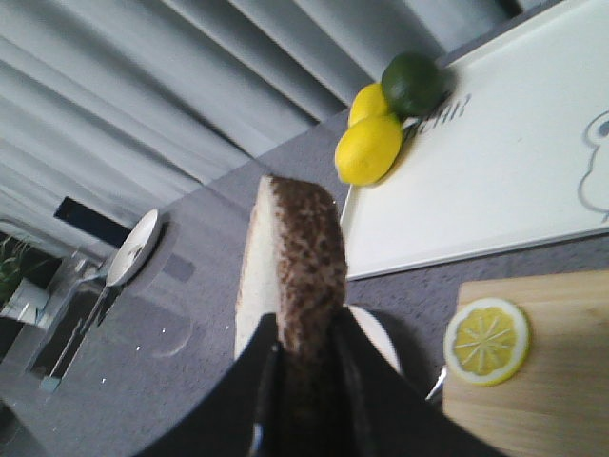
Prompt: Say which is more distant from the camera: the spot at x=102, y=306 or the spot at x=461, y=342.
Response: spot at x=102, y=306

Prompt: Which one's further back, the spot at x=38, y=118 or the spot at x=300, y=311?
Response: spot at x=38, y=118

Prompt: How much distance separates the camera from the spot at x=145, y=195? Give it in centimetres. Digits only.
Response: 125.5

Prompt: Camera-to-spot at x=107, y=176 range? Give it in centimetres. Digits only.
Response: 123.5

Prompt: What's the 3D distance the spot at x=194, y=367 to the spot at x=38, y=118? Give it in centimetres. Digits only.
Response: 78.4

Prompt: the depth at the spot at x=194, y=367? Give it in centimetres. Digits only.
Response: 62.1

